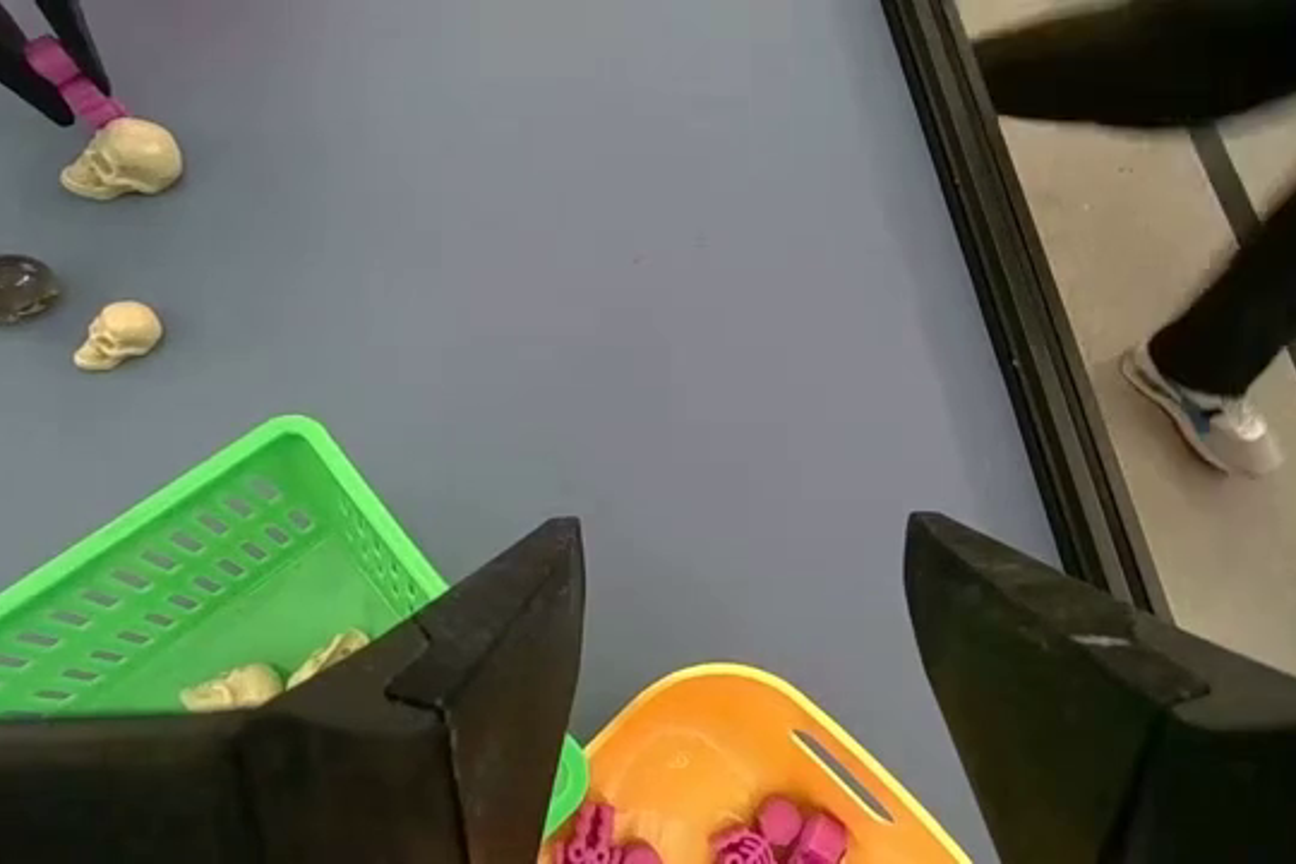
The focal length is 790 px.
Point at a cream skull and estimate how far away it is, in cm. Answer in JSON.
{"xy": [130, 159], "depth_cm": 24.0}
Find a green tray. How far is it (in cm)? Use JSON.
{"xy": [258, 560], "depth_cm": 21.2}
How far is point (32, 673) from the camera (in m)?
0.18
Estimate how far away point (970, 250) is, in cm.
29.8
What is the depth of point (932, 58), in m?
0.31
